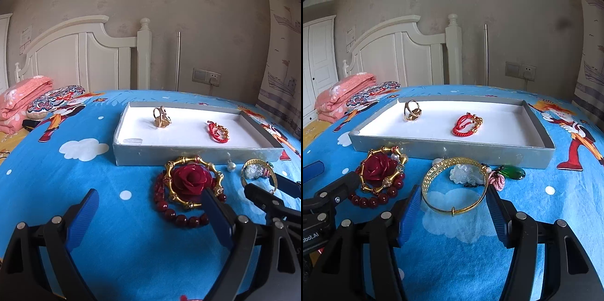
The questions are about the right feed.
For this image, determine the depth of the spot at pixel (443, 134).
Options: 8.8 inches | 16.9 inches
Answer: 8.8 inches
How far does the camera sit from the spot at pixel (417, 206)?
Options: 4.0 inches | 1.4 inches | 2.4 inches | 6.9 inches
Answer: 4.0 inches
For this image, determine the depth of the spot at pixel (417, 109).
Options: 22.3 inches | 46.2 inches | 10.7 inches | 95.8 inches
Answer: 10.7 inches
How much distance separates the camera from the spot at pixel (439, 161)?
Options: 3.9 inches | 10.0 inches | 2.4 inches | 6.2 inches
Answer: 6.2 inches
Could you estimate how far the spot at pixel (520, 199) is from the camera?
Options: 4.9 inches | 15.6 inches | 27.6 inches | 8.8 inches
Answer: 4.9 inches
